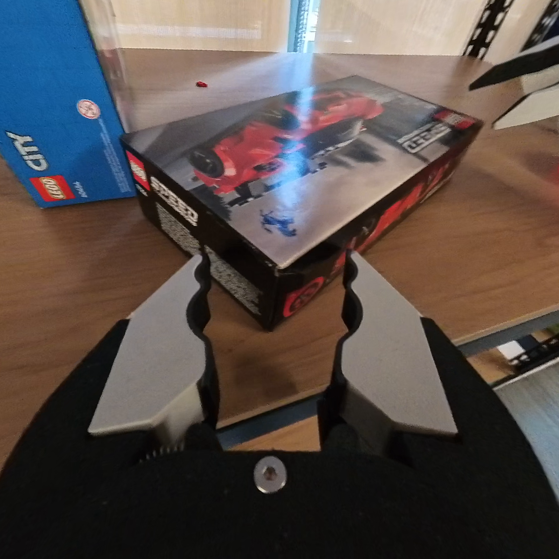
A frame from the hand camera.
[request] Which has more distance from the camera: pixel <139, 122> or pixel <229, 416>?
[reply] Pixel <139, 122> lies farther out.
[request] Pixel <232, 334>: more than 10 centimetres from the lens or not? Yes or no?
[reply] yes
[request] So how far is pixel <229, 416> from pixel <150, 85>? A rough figure will do.
[reply] Roughly 43 centimetres in a straight line.
[request] Could you estimate how far pixel <150, 85> is from the camera? A rough figure will do.
[reply] Around 38 centimetres.
[request] What's the range from the camera to pixel <83, 204>? A rough figure will do.
[reply] The camera is 22 centimetres from pixel <83, 204>.
[request] I want the one farther from the camera, pixel <301, 225> or pixel <540, 450>.
[reply] Pixel <540, 450> is further away.
